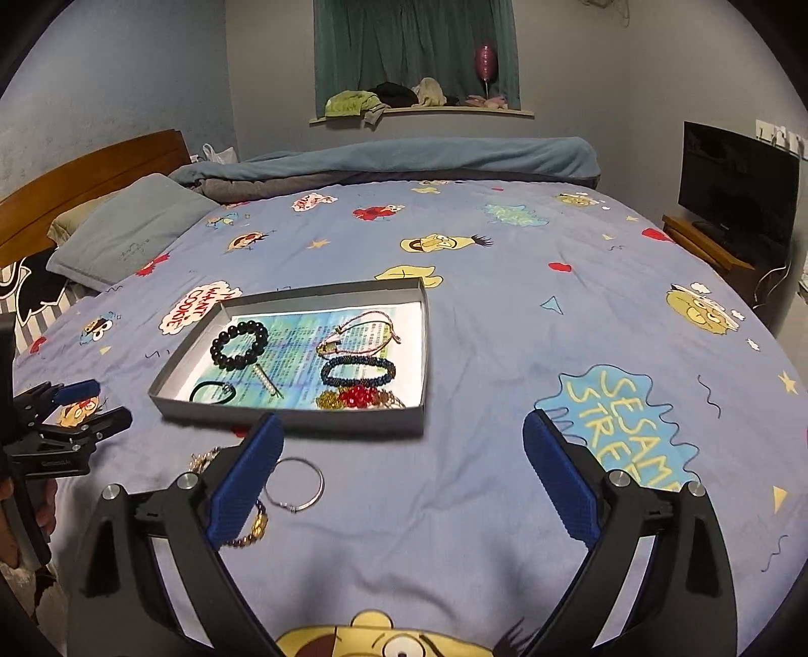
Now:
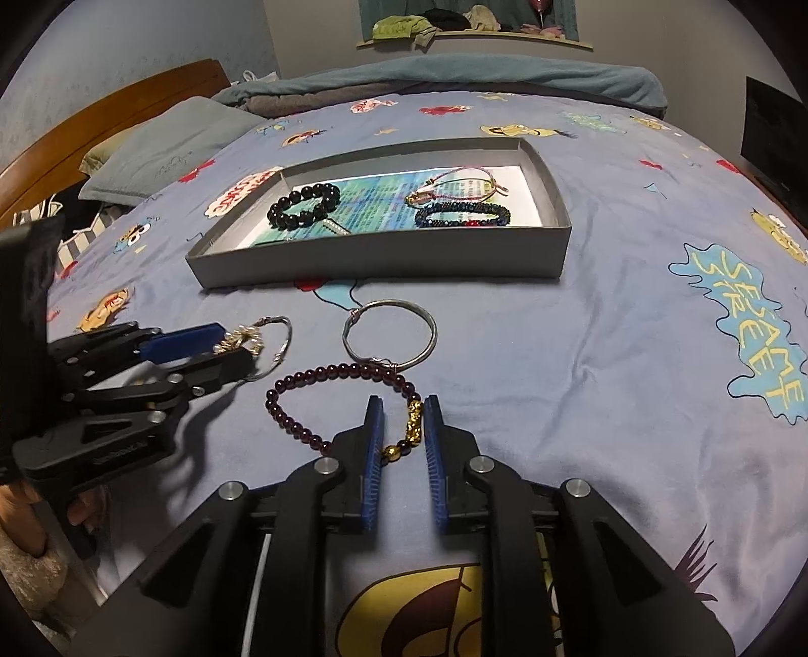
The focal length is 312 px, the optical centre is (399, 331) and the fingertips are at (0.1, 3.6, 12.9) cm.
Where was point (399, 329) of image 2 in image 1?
[300, 480]
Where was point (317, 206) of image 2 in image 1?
[248, 352]
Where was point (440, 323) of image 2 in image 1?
[327, 477]
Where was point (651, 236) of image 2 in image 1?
[527, 372]
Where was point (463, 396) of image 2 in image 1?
[337, 529]
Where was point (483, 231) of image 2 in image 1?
[354, 412]
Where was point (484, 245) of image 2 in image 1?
[358, 420]
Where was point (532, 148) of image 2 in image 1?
[426, 294]
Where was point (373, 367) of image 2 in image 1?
[281, 509]
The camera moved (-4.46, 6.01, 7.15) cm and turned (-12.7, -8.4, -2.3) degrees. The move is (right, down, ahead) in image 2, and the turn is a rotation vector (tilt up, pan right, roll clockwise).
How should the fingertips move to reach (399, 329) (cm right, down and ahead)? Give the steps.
Match in image 1: (300, 480)
Lens distortion: too large to triangulate
Depth by eye ≈ 16.1 cm
Right of the camera = (x - centre x) * depth / focal length = (399 - 399) * 16.1 / 312 = 0.0 cm
Down from the camera = (y - centre y) * depth / focal length = (329 - 331) * 16.1 / 312 = -0.1 cm
Offset = (right, down, depth) - fingertips = (0.0, -0.1, 16.1) - (0.1, 3.6, 12.9) = (-0.1, -3.7, 3.2) cm
If I closed now, would that point be between the fingertips? no
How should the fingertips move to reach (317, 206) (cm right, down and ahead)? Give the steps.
Match in image 1: (248, 352)
Lens distortion: too large to triangulate
Depth by eye ≈ 26.5 cm
Right of the camera ≈ -7.6 cm
Down from the camera ≈ -11.5 cm
Offset = (right, down, depth) - fingertips = (-7.6, -11.5, 26.5) - (0.1, 3.6, 12.9) = (-7.7, -15.1, 13.6) cm
If I closed now, would that point be between the fingertips? no
